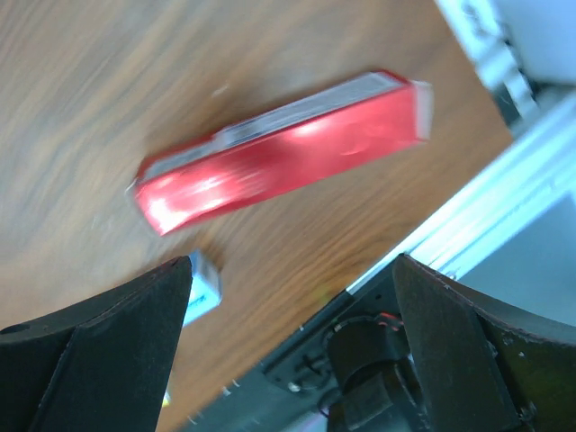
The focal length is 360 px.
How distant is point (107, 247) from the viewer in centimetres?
27.5

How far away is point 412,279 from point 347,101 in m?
0.135

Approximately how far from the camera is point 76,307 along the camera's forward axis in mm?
91

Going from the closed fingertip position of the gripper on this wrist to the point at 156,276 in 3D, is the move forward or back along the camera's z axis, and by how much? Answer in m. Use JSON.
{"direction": "back", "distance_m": 0.031}

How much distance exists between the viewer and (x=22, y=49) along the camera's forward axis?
20.5 centimetres

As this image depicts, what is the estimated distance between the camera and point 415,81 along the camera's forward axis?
26.6 centimetres

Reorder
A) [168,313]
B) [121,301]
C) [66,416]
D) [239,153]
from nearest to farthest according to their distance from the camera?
[66,416]
[121,301]
[168,313]
[239,153]

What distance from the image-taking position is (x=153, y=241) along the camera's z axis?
0.281 metres

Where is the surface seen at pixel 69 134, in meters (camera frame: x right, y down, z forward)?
(-0.149, -0.058, 0.232)

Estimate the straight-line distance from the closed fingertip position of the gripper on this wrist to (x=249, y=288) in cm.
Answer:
18.5

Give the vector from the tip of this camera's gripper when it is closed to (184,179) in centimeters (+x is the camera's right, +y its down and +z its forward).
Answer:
(-6.5, -4.3, 6.3)

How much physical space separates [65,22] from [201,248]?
175 millimetres

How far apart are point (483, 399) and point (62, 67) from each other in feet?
0.869

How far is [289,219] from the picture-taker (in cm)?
29.9

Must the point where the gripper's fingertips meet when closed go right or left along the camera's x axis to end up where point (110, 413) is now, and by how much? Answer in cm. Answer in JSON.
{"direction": "left", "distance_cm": 4.4}

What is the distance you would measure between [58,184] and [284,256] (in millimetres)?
182

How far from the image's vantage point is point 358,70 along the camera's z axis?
253 mm

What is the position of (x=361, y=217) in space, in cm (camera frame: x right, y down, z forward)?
(5.9, -0.4, 31.5)

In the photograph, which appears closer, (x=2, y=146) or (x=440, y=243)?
(x=2, y=146)

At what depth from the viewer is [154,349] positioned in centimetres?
11.2

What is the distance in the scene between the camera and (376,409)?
25.1 cm

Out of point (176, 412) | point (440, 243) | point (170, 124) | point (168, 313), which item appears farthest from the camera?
point (176, 412)

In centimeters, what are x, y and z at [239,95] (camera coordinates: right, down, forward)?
(-3.8, -8.7, 24.4)

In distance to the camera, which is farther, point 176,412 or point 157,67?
point 176,412

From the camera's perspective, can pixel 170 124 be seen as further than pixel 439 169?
No

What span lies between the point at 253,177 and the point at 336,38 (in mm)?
113

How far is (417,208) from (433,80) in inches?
4.35
